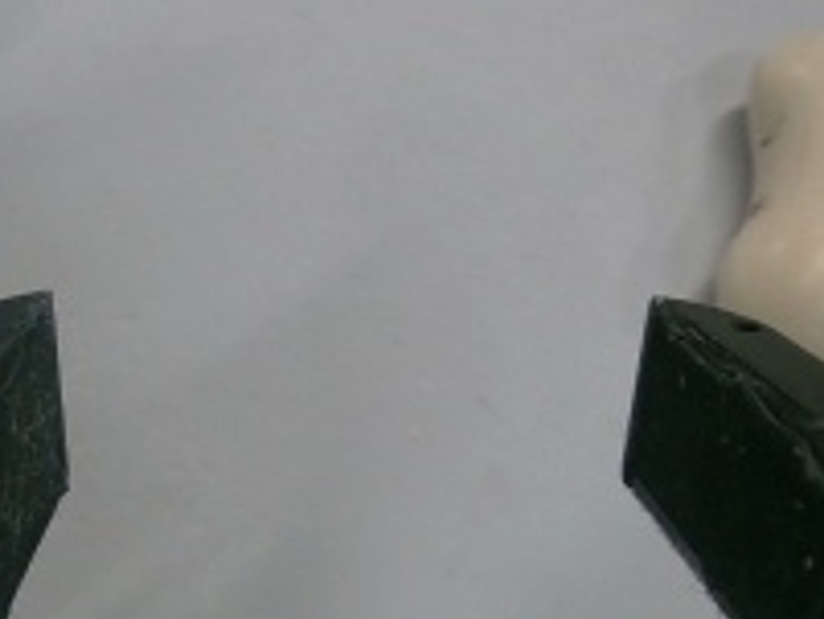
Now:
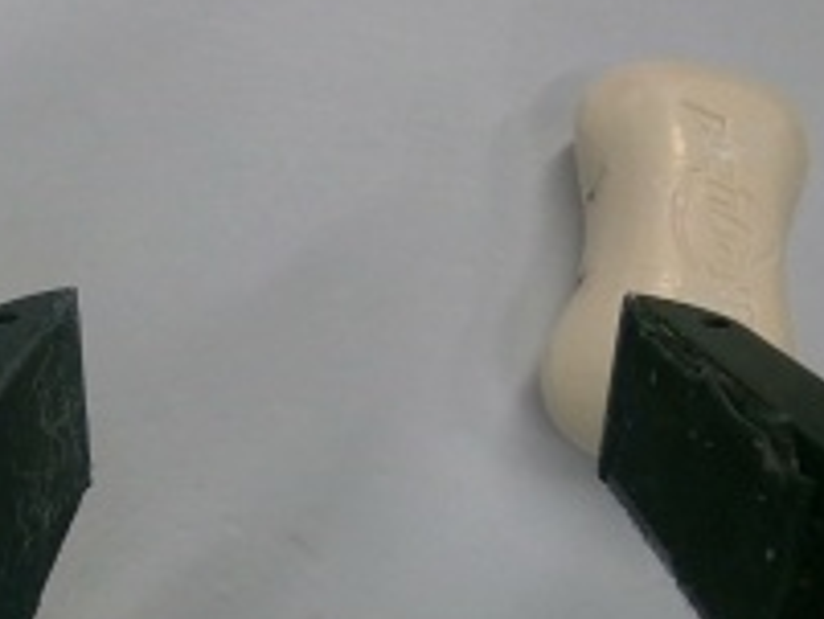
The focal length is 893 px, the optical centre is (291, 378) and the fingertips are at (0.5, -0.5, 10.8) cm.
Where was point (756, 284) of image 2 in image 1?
out of view
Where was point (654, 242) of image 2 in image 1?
out of view
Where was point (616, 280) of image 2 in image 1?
[795, 205]
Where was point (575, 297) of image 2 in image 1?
[752, 219]
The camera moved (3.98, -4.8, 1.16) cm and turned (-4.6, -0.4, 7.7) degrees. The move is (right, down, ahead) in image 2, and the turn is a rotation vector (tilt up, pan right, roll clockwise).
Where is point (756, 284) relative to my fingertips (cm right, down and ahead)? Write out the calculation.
In image 1: out of view, so can't triangulate
Depth by eye ≈ 17.0 cm
Right of the camera = (x − centre x) × depth / focal length = (756 − 291) × 17.0 / 893 = 8.9 cm
Down from the camera = (y − centre y) × depth / focal length = (284 − 378) × 17.0 / 893 = -1.8 cm
Offset = (right, down, depth) − fingertips = (8.9, -1.8, 17.0) − (0.5, -0.5, 10.8) = (8.4, -1.3, 6.2) cm
Between the fingers? no
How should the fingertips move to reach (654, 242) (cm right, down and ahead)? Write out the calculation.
In image 1: out of view, so can't triangulate
Depth by eye ≈ 17.4 cm
Right of the camera = (x − centre x) × depth / focal length = (654 − 291) × 17.4 / 893 = 7.1 cm
Down from the camera = (y − centre y) × depth / focal length = (242 − 378) × 17.4 / 893 = -2.6 cm
Offset = (right, down, depth) − fingertips = (7.1, -2.6, 17.4) − (0.5, -0.5, 10.8) = (6.6, -2.1, 6.6) cm
Between the fingers? no
